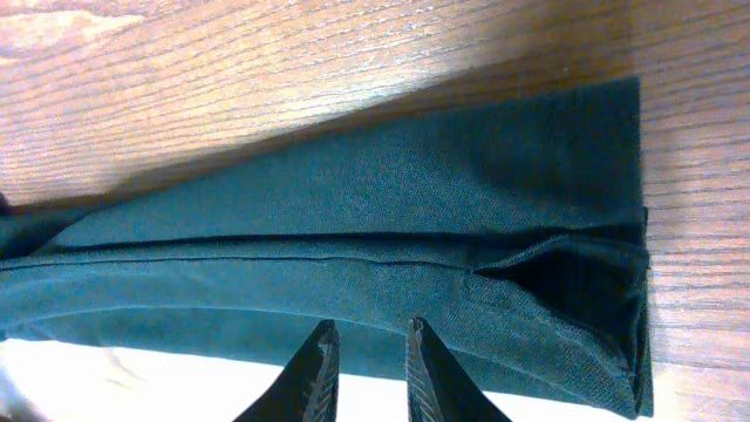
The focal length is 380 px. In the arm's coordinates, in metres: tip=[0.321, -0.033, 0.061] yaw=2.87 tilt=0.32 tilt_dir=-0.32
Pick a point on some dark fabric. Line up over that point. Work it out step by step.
Dark fabric: pixel (454, 217)
Going straight down, the gripper lands at: (426, 231)
Gap right in the picture ≈ 0.010 m
Gap up in the picture ≈ 0.007 m
Picture right, in the arm's axes = (cos(yaw), sin(yaw)) = (cos(2.87), sin(2.87)) = (-0.963, 0.268)
Picture up, in the arm's axes = (-sin(yaw), cos(yaw)) = (-0.268, -0.963)
Move = gap right · picture right + gap up · picture up = 0.010 · (-0.963, 0.268) + 0.007 · (-0.268, -0.963) = (-0.012, -0.004) m
Goal = tip + move = (0.321, -0.033) + (-0.012, -0.004) = (0.309, -0.037) m
Length of the move = √((-0.012)² + (-0.004)²) = 0.013 m
Lined up before the move (within 0.02 m)? 0.013 < 0.02, so yes
